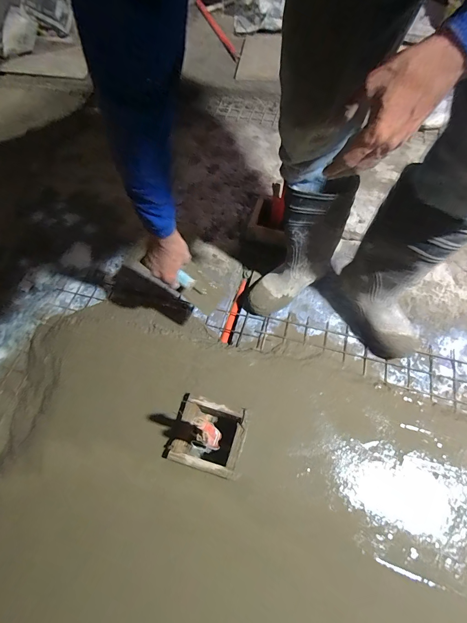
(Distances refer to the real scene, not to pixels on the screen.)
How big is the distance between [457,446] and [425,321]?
13.18 inches

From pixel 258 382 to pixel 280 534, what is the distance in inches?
12.40

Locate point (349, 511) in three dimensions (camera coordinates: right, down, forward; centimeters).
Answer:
(24.8, 42.5, 65.1)

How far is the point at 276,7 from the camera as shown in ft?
4.986

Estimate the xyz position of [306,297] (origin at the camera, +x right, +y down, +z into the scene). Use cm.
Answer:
(22.1, -4.3, 92.7)

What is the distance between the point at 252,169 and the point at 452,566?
130.6cm

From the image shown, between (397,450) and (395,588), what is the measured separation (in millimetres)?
251

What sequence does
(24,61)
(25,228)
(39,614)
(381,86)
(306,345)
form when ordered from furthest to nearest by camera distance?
(24,61), (25,228), (306,345), (39,614), (381,86)

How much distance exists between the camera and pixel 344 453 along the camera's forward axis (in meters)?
0.694

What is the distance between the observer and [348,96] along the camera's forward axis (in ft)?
1.524

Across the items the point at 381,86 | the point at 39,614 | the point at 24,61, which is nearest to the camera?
the point at 381,86

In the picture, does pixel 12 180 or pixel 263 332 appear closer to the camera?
pixel 263 332

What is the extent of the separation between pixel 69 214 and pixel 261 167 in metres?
0.773

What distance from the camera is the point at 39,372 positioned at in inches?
32.65

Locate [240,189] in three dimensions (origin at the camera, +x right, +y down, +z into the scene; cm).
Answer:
(2.6, -46.6, 117.2)

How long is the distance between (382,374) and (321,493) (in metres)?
0.335

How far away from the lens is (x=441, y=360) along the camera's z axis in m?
0.809

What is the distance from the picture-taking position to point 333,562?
24.07 inches

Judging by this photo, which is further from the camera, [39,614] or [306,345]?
[306,345]

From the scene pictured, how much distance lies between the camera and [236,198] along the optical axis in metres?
1.146

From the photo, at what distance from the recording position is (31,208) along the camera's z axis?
3.900 feet

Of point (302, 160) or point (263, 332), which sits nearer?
point (302, 160)

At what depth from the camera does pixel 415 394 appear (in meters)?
0.761
